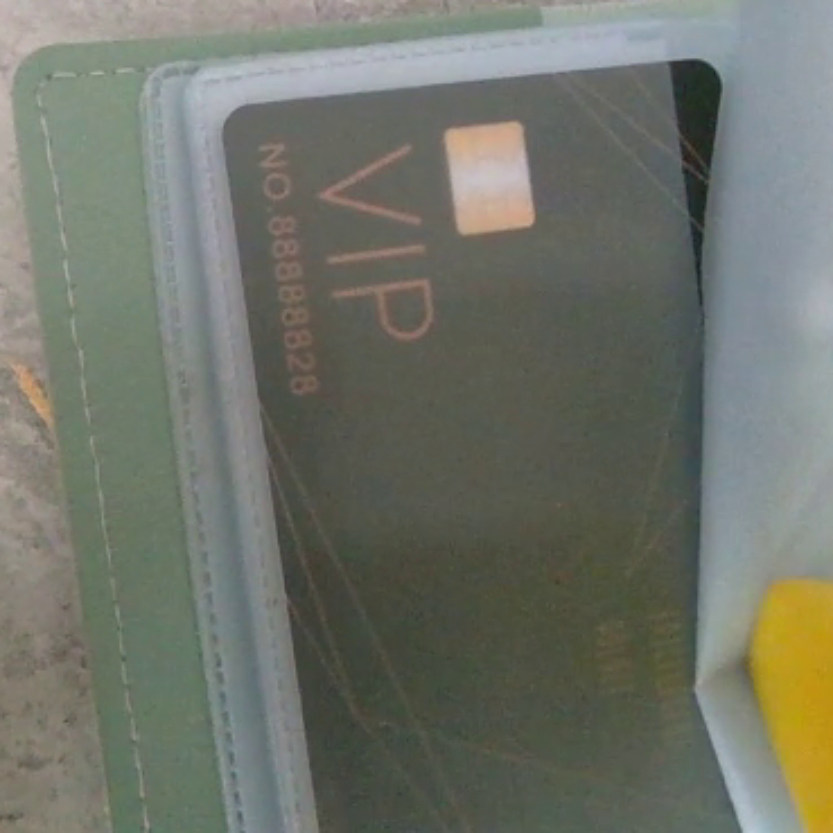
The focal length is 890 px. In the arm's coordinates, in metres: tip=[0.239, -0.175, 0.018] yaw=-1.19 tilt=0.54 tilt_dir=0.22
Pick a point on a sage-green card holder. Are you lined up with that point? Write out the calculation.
Sage-green card holder: at (77, 432)
Spot straight below the gripper: (307, 630)
Error right in the picture ≈ -0.024 m
Error up in the picture ≈ 0.020 m
Picture right, in the arm's axes = (cos(yaw), sin(yaw)) = (cos(-1.19), sin(-1.19)) = (0.372, -0.928)
Picture up, in the arm's axes = (-sin(yaw), cos(yaw)) = (0.928, 0.372)
Move = error right × picture right + error up × picture up = -0.024 × (0.372, -0.928) + 0.020 × (0.928, 0.372) = (0.010, 0.030) m
Target = tip + move = (0.239, -0.175) + (0.010, 0.030) = (0.249, -0.145) m
Distance to move = √(0.010² + 0.030²) = 0.032 m
Lined up (within 0.02 m)? 0.032 ≥ 0.02, so no
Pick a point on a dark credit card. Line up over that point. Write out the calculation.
Dark credit card: at (509, 477)
Spot straight below the gripper: (307, 630)
Error right in the picture ≈ 0.019 m
Error up in the picture ≈ 0.016 m
Picture right, in the arm's axes = (cos(yaw), sin(yaw)) = (cos(-1.19), sin(-1.19)) = (0.372, -0.928)
Picture up, in the arm's axes = (-sin(yaw), cos(yaw)) = (0.928, 0.372)
Move = error right × picture right + error up × picture up = 0.019 × (0.372, -0.928) + 0.016 × (0.928, 0.372) = (0.022, -0.012) m
Target = tip + move = (0.239, -0.175) + (0.022, -0.012) = (0.261, -0.187) m
Distance to move = √(0.022² + (-0.012)²) = 0.025 m
Lined up to begin with (within 0.02 m)? 0.025 ≥ 0.02, so no
